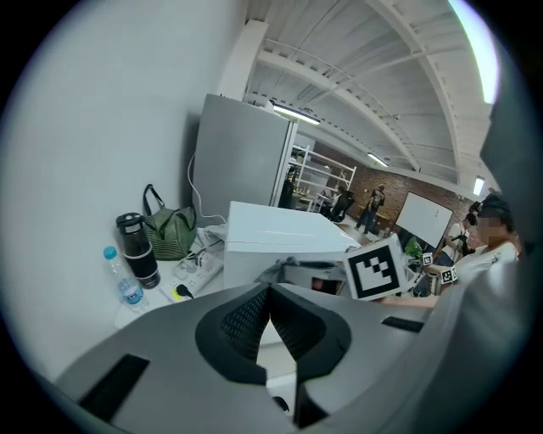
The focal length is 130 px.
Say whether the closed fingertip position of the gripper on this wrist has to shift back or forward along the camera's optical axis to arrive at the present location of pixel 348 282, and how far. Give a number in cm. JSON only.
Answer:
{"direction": "forward", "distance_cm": 3.4}

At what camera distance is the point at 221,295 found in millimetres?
72

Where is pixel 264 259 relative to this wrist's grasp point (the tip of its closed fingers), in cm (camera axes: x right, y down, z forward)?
(-2.5, 4.7, 16.0)

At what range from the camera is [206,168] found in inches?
25.08

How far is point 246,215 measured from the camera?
0.400m

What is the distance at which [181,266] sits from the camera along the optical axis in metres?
0.385

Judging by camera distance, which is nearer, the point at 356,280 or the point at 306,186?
the point at 356,280

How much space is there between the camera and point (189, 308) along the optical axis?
5.3 cm

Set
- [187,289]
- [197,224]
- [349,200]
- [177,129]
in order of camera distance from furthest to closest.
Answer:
[349,200], [197,224], [177,129], [187,289]

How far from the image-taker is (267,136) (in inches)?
27.48

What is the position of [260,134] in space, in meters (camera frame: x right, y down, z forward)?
(-0.065, -0.468, 0.678)

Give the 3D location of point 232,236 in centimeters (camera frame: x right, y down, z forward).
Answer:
(-9.2, 5.1, 28.5)

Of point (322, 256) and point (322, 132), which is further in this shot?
point (322, 132)

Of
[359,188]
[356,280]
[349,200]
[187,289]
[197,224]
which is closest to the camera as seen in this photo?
[356,280]

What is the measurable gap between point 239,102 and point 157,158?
0.509m

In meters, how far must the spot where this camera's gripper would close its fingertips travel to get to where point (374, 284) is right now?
0.116

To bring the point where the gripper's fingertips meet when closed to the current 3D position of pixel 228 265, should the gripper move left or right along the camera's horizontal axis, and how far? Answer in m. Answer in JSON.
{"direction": "left", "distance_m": 0.098}

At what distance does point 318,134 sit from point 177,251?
14.021 feet

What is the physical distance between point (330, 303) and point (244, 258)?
8.56 inches

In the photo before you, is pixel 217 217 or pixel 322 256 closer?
pixel 322 256

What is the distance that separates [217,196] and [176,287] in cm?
52.8

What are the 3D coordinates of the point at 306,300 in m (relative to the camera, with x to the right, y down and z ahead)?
(0.021, 0.053, 0.068)

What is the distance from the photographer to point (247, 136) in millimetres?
657

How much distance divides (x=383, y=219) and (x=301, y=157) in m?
3.562

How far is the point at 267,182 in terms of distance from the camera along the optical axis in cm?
80.5

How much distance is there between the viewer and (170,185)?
1.796 ft

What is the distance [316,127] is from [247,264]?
4.252 m
